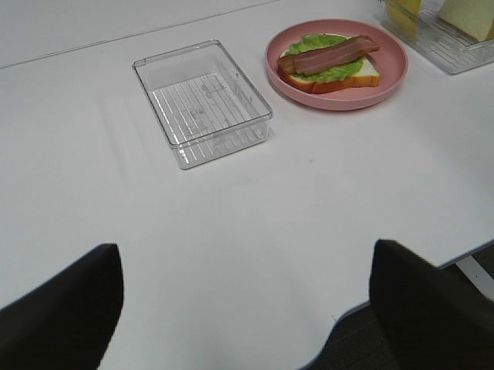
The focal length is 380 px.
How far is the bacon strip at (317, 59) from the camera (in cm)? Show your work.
Physical size ≈ 14.9 cm
Edges: (281, 69), (376, 43)
Size in pixels = √((376 − 281)² + (69 − 43)²) = 98 px
Depth = focal length × physical size ÷ size in pixels = 380 × 14.9 ÷ 98 = 57.8 cm
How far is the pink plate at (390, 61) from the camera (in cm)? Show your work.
Physical size ≈ 20.4 cm
Edges: (265, 64), (407, 64)
Size in pixels = 407 − 265 = 142 px
Depth = focal length × physical size ÷ size in pixels = 380 × 20.4 ÷ 142 = 54.6 cm
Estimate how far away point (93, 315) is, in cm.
9.9
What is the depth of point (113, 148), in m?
0.502
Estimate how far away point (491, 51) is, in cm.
58.5
